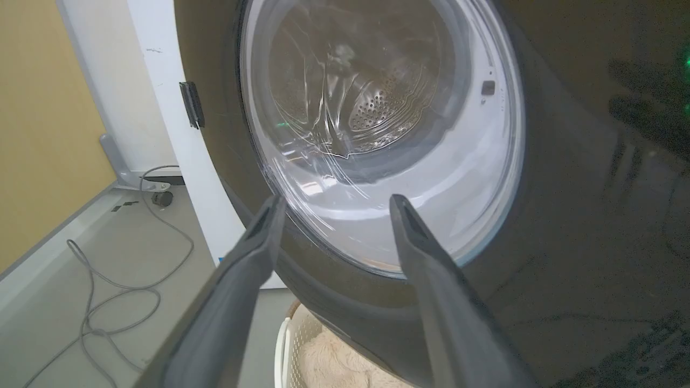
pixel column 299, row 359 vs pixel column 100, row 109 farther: pixel column 100, row 109
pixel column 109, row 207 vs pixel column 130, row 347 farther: pixel column 109, row 207
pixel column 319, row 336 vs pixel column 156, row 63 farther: pixel column 319, row 336
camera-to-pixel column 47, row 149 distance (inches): 27.6
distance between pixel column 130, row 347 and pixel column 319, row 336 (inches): 17.0
